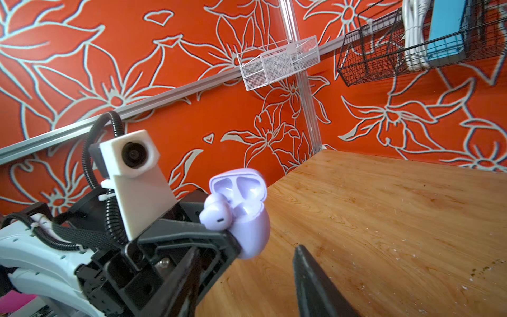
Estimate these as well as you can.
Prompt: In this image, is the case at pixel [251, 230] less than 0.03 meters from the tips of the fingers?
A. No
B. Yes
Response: B. Yes

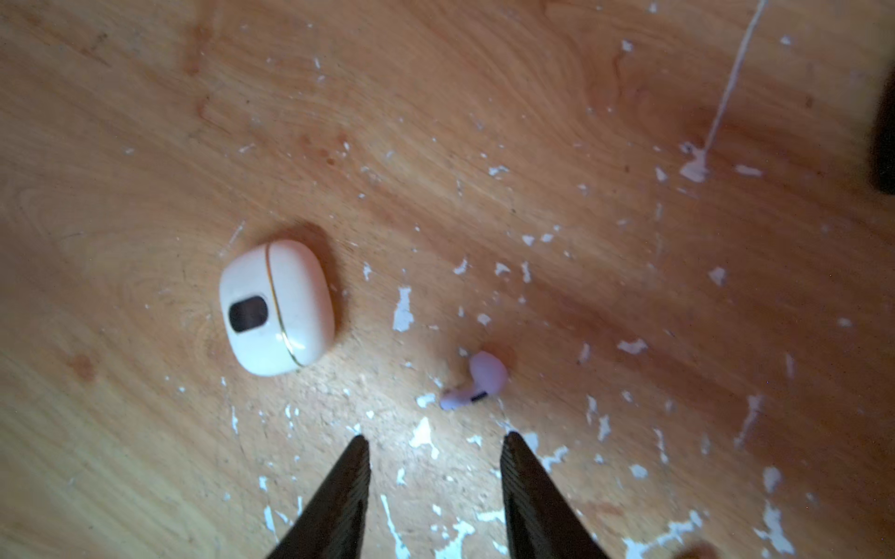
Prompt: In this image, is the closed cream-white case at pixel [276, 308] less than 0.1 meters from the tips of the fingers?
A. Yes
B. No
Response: A. Yes

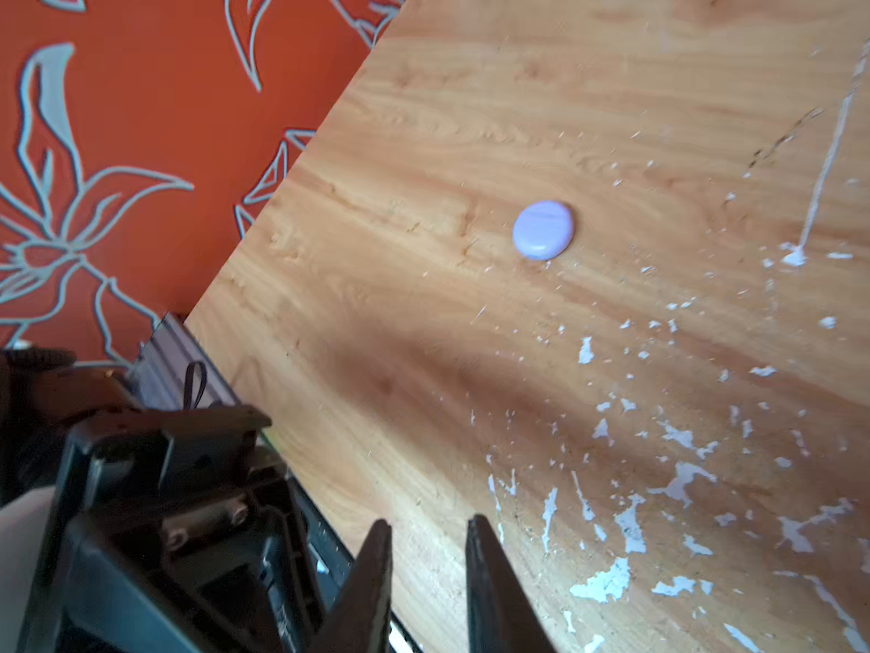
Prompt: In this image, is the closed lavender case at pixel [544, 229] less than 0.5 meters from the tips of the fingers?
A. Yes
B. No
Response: A. Yes

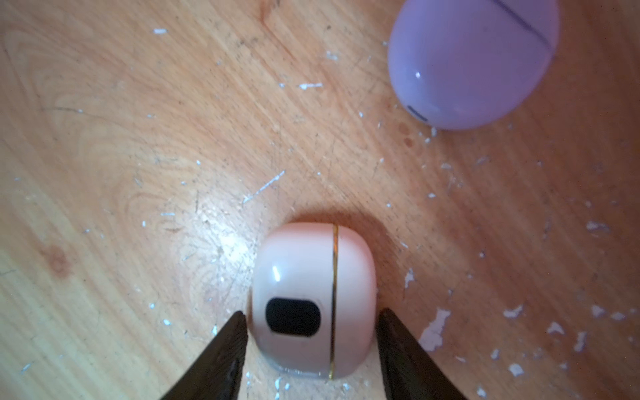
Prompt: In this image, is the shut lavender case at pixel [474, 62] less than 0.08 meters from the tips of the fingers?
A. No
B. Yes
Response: A. No

